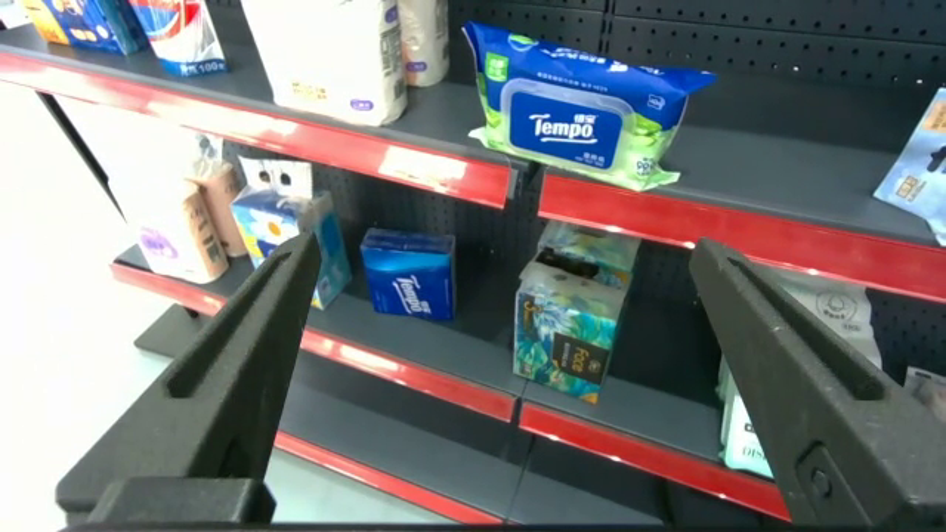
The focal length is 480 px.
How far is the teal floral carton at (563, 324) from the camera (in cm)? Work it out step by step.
Physical size ≈ 13.4 cm
Edge pixels: (517, 312), (615, 338)
Size in pixels = √((615 − 517)² + (338 − 312)²) = 101 px
Distance = focal length × physical size ÷ size in pixels = 480 × 13.4 ÷ 101 = 63.7 cm
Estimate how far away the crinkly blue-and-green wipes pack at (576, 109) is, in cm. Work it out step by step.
Physical size ≈ 9.9 cm
Edge pixels: (564, 169), (588, 53)
Size in pixels = √((588 − 564)² + (169 − 53)²) = 118 px
Distance = focal length × physical size ÷ size in pixels = 480 × 9.9 ÷ 118 = 40.3 cm
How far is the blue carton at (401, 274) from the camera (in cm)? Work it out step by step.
Physical size ≈ 15.1 cm
Edge pixels: (365, 274), (453, 274)
Size in pixels = 453 − 365 = 88 px
Distance = focal length × physical size ÷ size in pixels = 480 × 15.1 ÷ 88 = 82.4 cm
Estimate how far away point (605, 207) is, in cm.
44.2
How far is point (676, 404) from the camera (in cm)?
72.5
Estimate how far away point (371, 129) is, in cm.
50.7
